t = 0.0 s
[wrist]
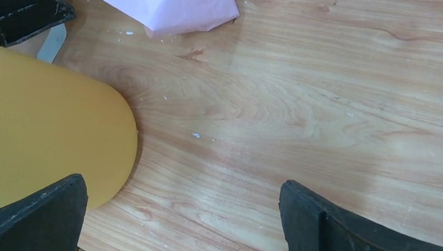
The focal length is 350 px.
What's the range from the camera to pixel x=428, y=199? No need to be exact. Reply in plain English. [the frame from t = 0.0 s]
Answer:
Close to 234 mm.
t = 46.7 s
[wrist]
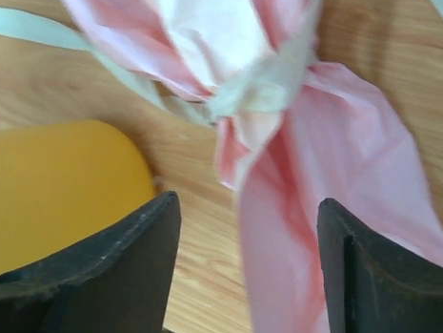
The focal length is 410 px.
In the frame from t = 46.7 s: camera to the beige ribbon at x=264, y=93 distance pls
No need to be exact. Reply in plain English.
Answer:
Roughly 186 mm.
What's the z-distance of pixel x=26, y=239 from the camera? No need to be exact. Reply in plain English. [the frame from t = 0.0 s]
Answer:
92 mm from the camera.
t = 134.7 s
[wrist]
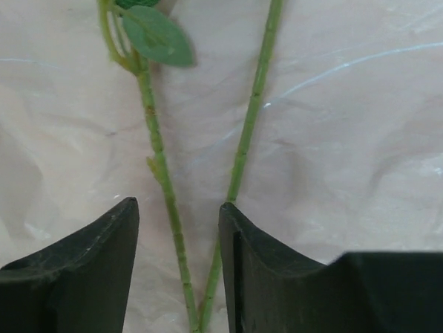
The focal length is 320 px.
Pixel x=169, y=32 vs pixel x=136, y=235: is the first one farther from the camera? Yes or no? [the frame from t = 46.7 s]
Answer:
yes
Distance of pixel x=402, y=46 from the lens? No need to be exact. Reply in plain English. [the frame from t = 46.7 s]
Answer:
Maybe 211 mm.
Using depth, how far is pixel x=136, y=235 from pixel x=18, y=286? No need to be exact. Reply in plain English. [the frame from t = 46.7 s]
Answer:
37 mm
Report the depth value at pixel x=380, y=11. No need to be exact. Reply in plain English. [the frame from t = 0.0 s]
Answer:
About 263 mm.
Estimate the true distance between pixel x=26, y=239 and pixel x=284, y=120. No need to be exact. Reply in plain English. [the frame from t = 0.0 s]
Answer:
Estimated: 212 mm.
